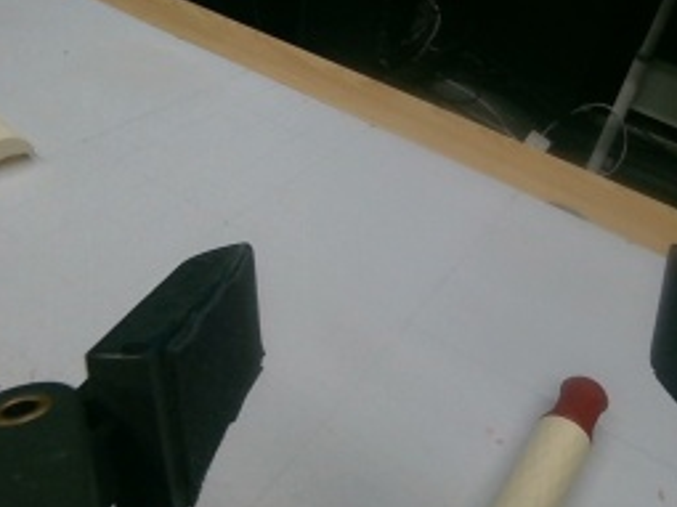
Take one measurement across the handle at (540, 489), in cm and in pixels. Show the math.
Real size ~ 2.1 cm
Edges: (512, 473), (560, 501)
Size in pixels = sqrt((560 - 512)**2 + (501 - 473)**2) = 56 px
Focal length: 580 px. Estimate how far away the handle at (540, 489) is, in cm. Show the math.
Distance = focal length * real size / size in pixels = 580 * 2.1 / 56 = 21.8 cm
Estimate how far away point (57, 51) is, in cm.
43.5
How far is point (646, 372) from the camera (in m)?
0.295
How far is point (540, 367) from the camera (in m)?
0.285
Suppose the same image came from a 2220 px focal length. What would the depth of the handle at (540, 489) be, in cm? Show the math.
Distance = focal length * real size / size in pixels = 2220 * 2.1 / 56 = 83.2 cm
